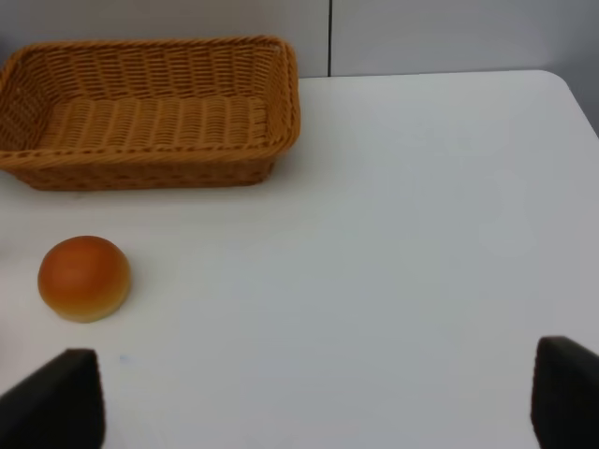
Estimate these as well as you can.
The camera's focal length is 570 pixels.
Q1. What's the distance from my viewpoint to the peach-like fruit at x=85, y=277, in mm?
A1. 425 millimeters.

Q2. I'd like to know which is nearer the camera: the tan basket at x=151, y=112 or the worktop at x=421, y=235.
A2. The worktop.

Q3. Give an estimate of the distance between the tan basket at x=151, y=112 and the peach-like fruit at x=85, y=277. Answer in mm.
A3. 263 millimeters.

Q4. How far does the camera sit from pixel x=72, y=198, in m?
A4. 0.547 meters.

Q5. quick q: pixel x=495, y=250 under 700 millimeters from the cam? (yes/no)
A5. Yes.

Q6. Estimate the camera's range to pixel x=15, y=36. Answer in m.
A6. 0.627 meters.

